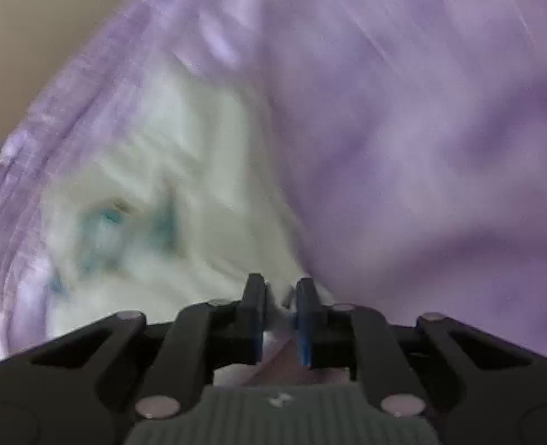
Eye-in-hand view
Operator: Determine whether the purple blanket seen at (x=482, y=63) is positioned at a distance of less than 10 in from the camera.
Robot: Yes.
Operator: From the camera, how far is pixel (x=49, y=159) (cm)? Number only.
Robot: 69
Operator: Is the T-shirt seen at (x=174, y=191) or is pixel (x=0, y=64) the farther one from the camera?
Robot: pixel (x=0, y=64)
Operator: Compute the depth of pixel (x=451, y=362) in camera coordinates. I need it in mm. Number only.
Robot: 68
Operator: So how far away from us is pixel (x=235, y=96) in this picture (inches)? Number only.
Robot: 14
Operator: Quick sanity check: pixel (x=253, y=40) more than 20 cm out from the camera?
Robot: Yes.
